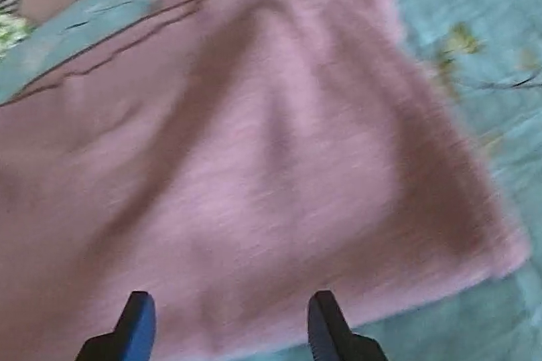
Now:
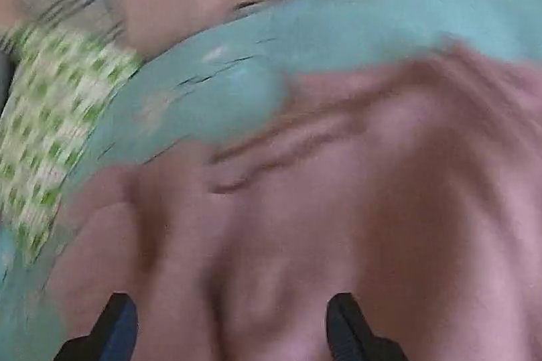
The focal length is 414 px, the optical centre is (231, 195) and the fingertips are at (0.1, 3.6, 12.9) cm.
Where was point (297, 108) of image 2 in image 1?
[153, 11]
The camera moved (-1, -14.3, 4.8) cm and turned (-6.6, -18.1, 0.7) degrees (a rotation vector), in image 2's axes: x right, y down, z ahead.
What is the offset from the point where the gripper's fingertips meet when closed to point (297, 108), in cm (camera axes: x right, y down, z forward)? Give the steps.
Same point in image 1: (153, 11)
Lens distortion: too large to triangulate
Depth: about 27.8 cm
Right of the camera: about 4.5 cm
Down from the camera: about -6.0 cm
Offset = (right, down, depth) - fingertips = (4.5, -6.0, 27.8) - (0.1, 3.6, 12.9) = (4.4, -9.6, 14.9) cm
Would closing now pinch that exact spot? no
